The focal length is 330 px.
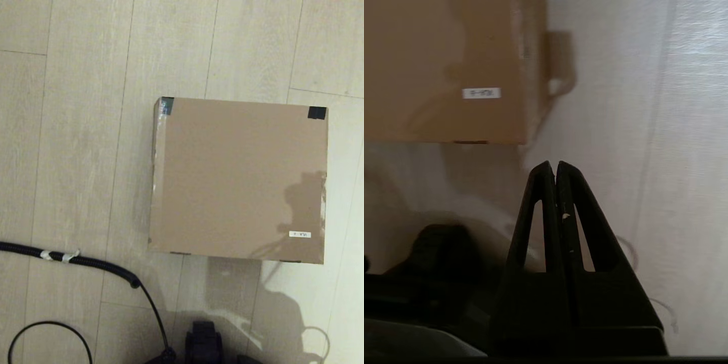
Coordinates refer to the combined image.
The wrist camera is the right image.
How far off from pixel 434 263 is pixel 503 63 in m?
0.361

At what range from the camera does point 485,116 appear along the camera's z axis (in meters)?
0.356

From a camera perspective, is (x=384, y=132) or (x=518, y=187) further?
(x=518, y=187)

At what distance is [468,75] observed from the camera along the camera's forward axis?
1.116 ft

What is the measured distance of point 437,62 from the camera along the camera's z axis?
1.113ft

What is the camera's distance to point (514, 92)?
0.342m

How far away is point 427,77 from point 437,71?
0.014 m

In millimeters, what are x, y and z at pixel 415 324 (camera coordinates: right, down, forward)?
(-166, 181, 402)

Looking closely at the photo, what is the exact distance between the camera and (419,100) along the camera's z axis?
36.2 cm

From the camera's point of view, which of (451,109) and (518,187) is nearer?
(451,109)

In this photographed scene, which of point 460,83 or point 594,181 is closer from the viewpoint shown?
point 460,83

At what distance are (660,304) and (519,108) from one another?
19.12 inches

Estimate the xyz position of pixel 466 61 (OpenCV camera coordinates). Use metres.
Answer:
(-0.083, -0.126, 0.334)

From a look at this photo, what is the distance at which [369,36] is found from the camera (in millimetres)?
339

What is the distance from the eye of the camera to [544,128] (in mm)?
503

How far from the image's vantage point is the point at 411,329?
403mm

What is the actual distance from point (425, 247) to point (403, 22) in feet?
1.202
